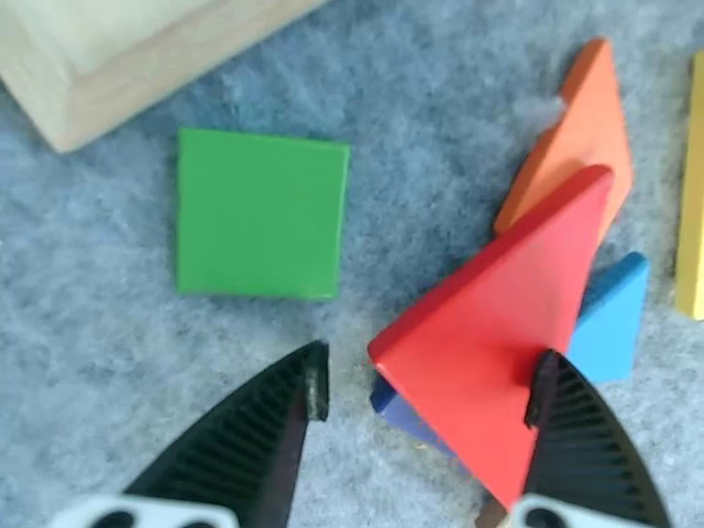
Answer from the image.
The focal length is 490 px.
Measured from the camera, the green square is 10.5 cm away.
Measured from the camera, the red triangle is 10.9 cm away.
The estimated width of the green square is 3.4 cm.
